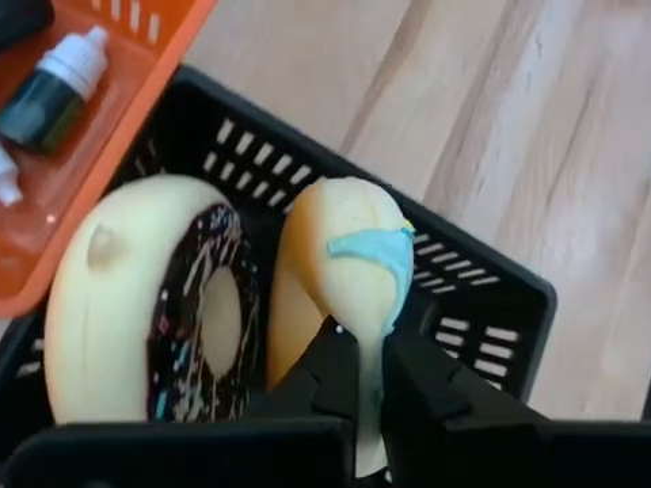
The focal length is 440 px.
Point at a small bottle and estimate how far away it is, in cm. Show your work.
Location: (42, 110)
Edge pixels: (19, 143), (103, 30)
Apparent span = sqrt((103 - 19)^2 + (143 - 30)^2) = 141 px
Actual span ≈ 4.9 cm
Distance from the camera = focal length * actual span / apparent span = 440 * 4.9 / 141 = 15.3 cm
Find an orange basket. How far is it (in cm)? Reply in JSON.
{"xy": [0, 248], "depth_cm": 14.4}
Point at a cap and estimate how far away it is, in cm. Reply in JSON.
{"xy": [73, 61], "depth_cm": 14.3}
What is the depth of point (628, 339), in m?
0.254
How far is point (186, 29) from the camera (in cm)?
11.8
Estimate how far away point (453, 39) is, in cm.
22.2
